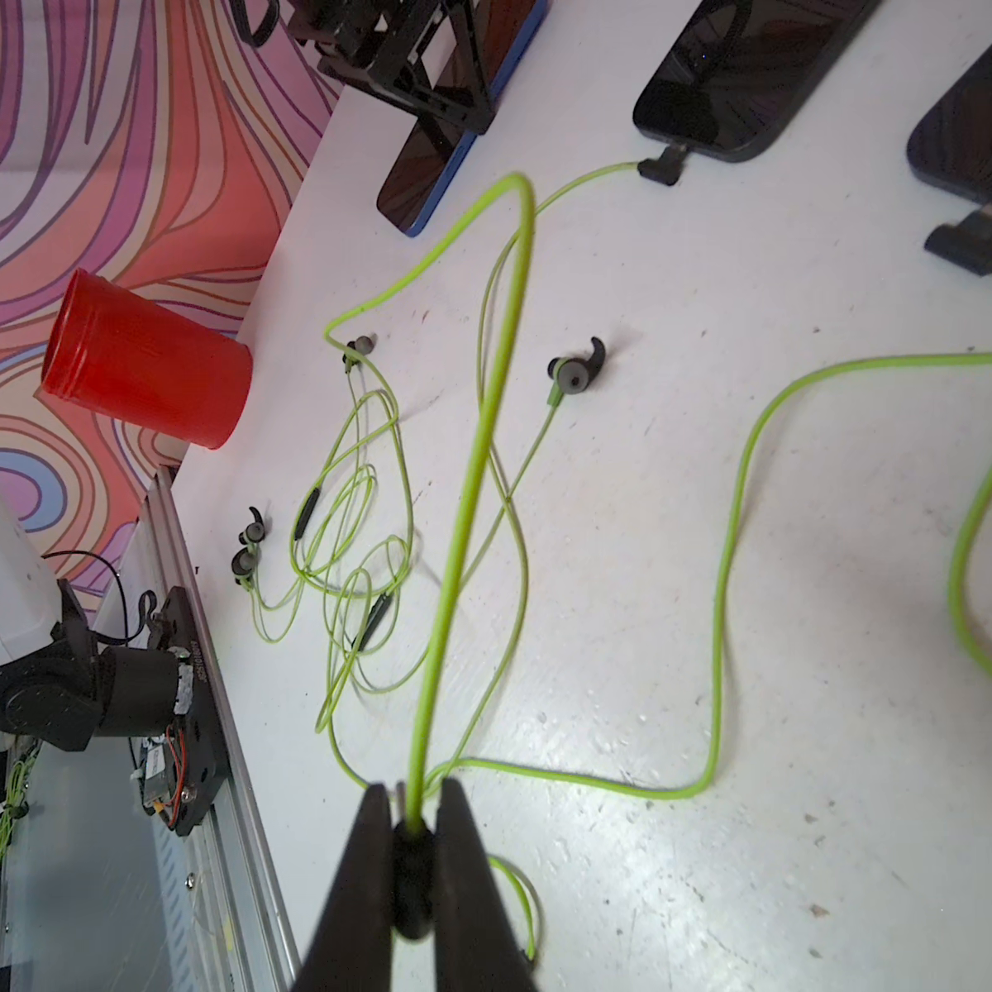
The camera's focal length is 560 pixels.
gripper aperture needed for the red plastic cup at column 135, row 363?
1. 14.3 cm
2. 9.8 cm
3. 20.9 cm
2. 9.8 cm

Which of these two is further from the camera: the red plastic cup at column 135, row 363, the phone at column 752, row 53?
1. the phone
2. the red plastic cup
2. the red plastic cup

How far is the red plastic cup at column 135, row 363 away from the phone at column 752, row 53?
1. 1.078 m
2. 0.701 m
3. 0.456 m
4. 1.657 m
3. 0.456 m

